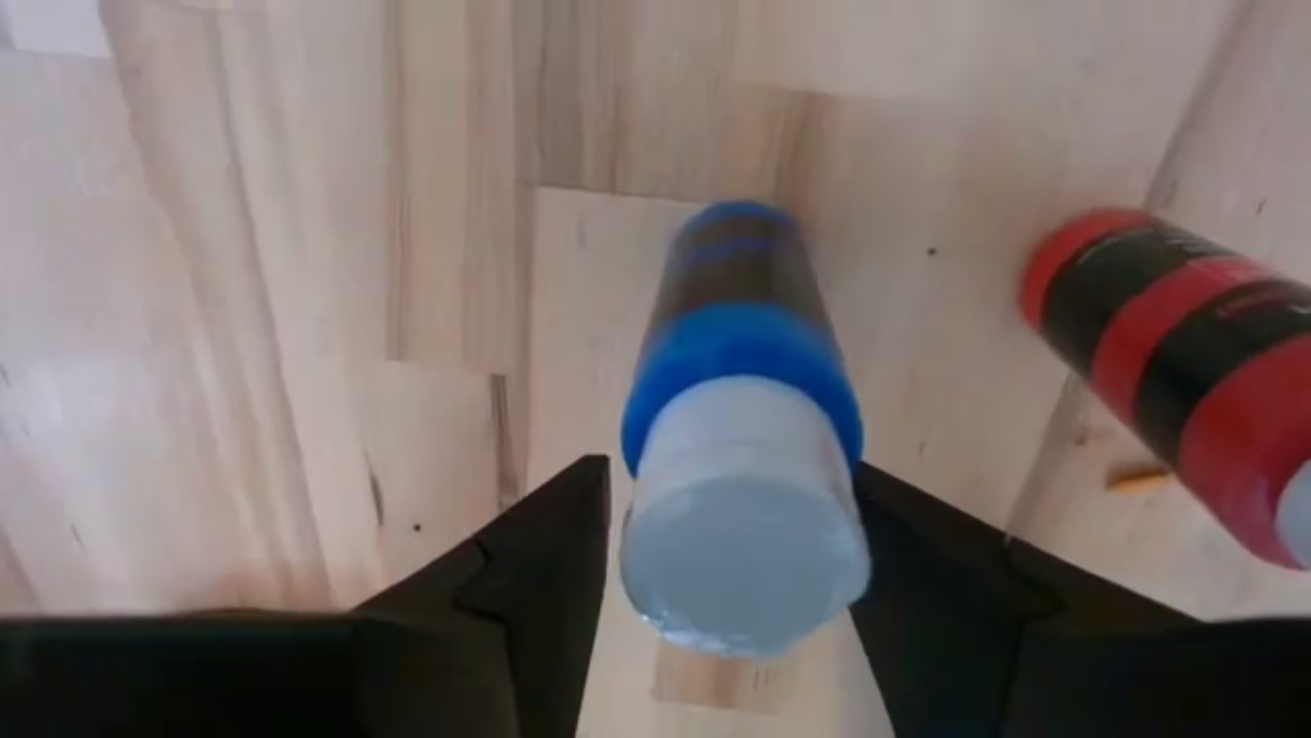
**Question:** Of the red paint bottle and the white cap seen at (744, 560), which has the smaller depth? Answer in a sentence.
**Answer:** That's the white cap.

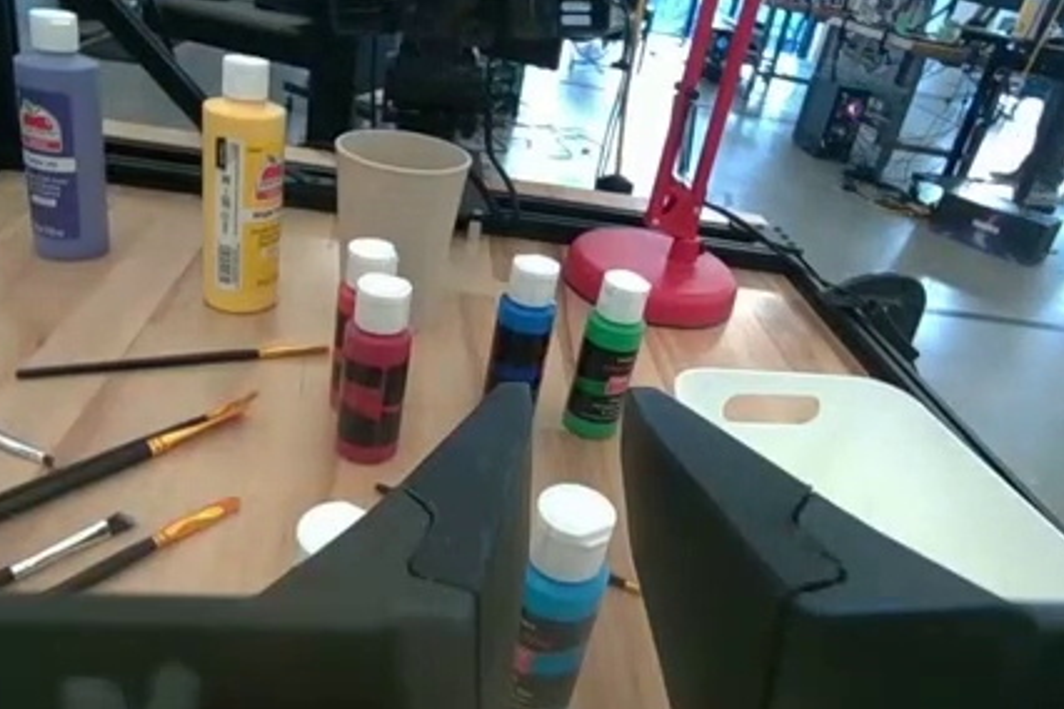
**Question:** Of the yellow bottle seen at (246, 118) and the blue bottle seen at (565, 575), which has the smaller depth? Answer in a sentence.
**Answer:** That's the blue bottle.

